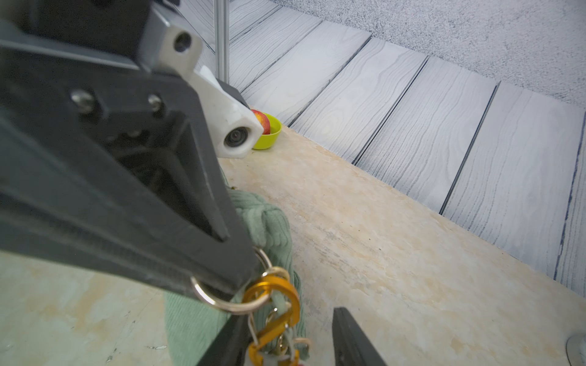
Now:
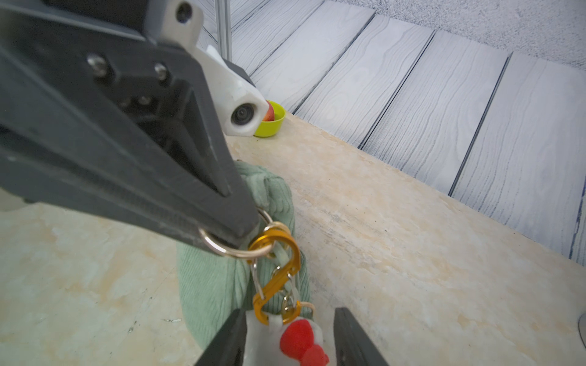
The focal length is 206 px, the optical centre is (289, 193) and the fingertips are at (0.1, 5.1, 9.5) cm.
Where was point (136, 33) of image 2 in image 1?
[128, 61]
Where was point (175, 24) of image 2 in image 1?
[173, 53]
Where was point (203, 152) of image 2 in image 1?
[198, 187]
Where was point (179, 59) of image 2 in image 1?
[175, 88]
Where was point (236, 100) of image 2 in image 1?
[230, 124]
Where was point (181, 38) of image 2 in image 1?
[178, 66]
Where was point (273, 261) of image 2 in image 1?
[269, 304]
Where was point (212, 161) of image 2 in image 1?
[208, 199]
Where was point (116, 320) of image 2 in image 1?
[94, 347]
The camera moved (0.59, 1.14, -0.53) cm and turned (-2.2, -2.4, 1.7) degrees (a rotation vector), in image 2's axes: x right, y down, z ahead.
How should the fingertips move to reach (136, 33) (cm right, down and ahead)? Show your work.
Match in image 1: (128, 61)
Lens distortion: small, but non-square pixels can throw off triangulation
Depth by eye ≈ 7.7 cm
Right of the camera ≈ -5.7 cm
Down from the camera ≈ -5.6 cm
Offset = (right, down, depth) - fingertips = (-5.7, -5.6, 7.7) - (0.1, 5.1, 9.5) = (-5.8, -10.7, -1.8) cm
Between the fingers? no
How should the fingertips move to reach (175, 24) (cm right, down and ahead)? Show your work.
Match in image 1: (173, 53)
Lens distortion: small, but non-square pixels can throw off triangulation
Depth by eye ≈ 8.1 cm
Right of the camera ≈ -4.5 cm
Down from the camera ≈ -6.2 cm
Offset = (right, down, depth) - fingertips = (-4.5, -6.2, 8.1) - (0.1, 5.1, 9.5) = (-4.6, -11.3, -1.4) cm
Between the fingers? no
